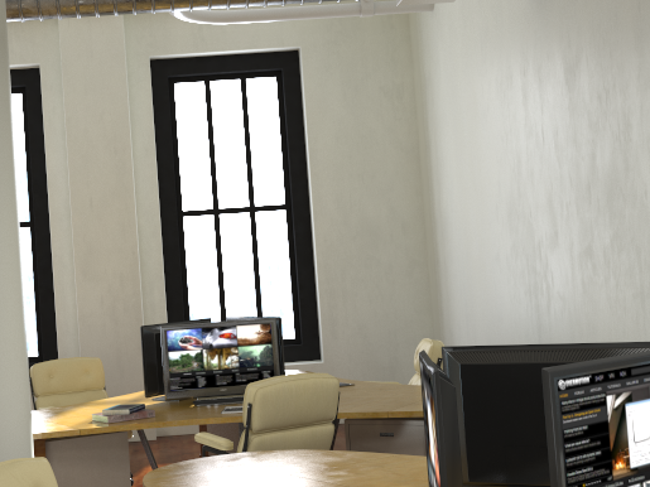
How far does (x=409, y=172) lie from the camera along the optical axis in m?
11.9

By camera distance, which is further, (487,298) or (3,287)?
(487,298)

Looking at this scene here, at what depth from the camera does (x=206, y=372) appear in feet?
25.0

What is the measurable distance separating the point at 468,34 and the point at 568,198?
2572 mm

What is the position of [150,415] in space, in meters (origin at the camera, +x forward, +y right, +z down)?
(7.03, -1.11, 1.09)

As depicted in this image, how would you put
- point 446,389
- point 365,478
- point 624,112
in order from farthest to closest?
point 624,112, point 365,478, point 446,389

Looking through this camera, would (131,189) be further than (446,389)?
Yes

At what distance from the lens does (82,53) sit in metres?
11.2

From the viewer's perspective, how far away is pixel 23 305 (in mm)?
5102

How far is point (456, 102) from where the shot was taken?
1038 centimetres

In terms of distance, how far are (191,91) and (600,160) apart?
12.9 m

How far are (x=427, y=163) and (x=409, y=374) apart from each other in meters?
2.19

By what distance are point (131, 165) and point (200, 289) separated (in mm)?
8049

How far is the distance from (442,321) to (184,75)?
146 inches

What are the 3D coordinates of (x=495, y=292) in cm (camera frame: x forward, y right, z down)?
(959, 140, 40)

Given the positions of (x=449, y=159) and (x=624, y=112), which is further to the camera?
(x=449, y=159)

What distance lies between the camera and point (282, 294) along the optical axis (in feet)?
65.0

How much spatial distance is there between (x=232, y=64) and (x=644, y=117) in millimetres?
6137

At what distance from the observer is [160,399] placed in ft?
26.2

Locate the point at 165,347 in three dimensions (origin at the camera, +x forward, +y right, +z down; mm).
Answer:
(7565, -1087, 710)

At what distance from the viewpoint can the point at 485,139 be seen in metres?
9.57

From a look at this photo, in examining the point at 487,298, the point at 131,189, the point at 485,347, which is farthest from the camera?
the point at 131,189

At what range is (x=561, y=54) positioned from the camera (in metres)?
7.72
